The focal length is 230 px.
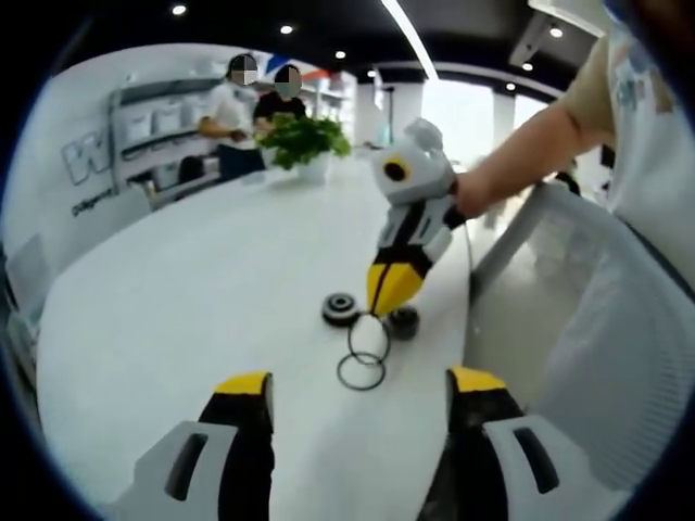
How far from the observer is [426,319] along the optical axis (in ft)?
0.859

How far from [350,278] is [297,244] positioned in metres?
0.149

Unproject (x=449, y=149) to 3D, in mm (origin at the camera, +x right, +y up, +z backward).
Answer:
(2047, 2565, -4264)

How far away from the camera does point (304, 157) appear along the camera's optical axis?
0.789 m

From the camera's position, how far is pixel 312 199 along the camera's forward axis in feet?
2.268

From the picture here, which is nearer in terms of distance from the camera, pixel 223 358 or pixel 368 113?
pixel 223 358

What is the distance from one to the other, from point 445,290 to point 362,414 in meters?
0.208

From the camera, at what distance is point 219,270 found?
0.348 m

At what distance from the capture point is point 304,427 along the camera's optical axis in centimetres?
15.4

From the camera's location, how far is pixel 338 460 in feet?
0.426

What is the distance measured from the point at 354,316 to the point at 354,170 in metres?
1.073

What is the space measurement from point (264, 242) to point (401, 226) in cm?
30.6

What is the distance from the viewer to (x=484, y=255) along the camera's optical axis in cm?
33.6

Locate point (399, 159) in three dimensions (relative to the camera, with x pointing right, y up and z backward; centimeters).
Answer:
(4.2, 10.2, -19.8)

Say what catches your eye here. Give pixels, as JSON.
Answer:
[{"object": "mesh chair", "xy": [586, 327]}]

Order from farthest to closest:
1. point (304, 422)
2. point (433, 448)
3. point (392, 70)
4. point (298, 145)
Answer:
point (392, 70), point (298, 145), point (304, 422), point (433, 448)

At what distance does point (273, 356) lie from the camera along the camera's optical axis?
21.5 centimetres

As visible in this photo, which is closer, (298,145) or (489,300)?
(489,300)
